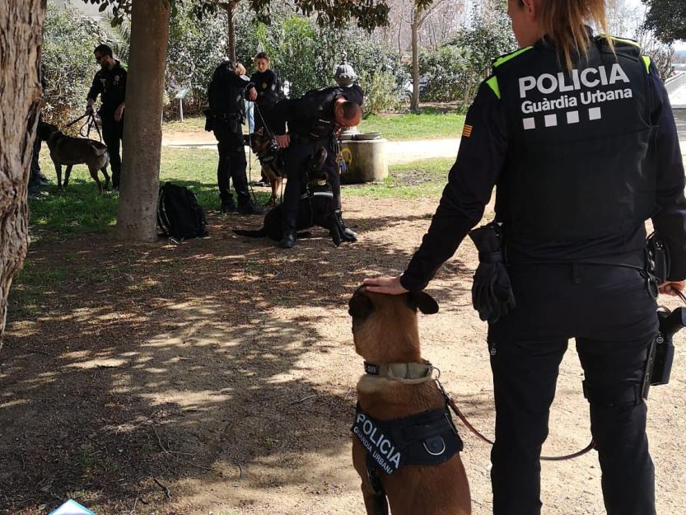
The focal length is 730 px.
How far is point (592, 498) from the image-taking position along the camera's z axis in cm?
335

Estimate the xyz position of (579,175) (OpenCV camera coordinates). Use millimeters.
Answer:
(736, -256, 2244)

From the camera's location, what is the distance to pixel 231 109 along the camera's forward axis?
982cm

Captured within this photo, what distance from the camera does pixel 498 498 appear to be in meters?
2.55

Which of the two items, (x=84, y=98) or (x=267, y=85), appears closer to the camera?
(x=267, y=85)

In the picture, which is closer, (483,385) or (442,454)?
(442,454)

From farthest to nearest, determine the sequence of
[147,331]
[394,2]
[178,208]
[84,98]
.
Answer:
[394,2]
[84,98]
[178,208]
[147,331]

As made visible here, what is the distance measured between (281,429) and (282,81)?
1942 cm

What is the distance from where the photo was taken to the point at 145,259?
7658 millimetres

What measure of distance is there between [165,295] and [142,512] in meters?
3.30

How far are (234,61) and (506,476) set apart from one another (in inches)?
364

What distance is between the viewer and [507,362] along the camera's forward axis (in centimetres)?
242

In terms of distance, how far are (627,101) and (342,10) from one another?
741cm

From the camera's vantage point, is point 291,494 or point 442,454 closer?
point 442,454

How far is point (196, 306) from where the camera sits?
614cm

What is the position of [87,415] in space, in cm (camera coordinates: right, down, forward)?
(-145, 90, 418)

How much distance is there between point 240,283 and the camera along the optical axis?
679 cm

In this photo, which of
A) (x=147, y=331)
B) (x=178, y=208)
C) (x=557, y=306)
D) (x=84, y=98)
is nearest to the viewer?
(x=557, y=306)

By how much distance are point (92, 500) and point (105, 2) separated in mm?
6408

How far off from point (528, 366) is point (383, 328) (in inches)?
23.4

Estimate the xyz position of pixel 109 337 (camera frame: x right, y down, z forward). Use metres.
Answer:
(-1.72, 0.59, 5.44)

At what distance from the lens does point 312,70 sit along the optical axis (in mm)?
23386

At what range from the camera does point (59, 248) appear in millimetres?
8180
